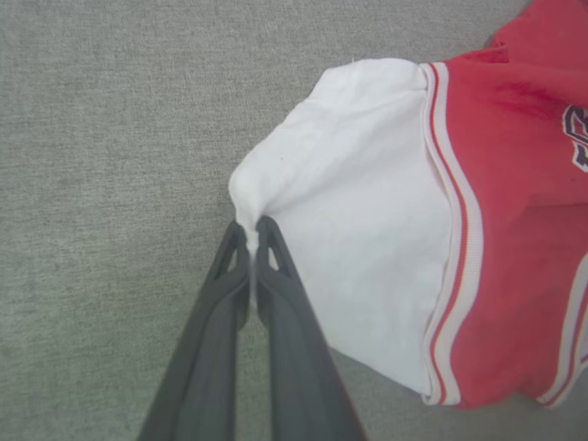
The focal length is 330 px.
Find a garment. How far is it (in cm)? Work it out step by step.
Location: (555, 124)
Edges: (448, 60), (587, 365)
Span in the image = √((587 − 448)² + (365 − 60)²) = 335 px
Real span ≈ 18.2 cm
Distance from the camera = focal length × real span / span in the image = 330 × 18.2 / 335 = 17.9 cm
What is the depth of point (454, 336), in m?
0.150
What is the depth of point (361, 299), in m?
0.145
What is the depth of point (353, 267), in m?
0.145
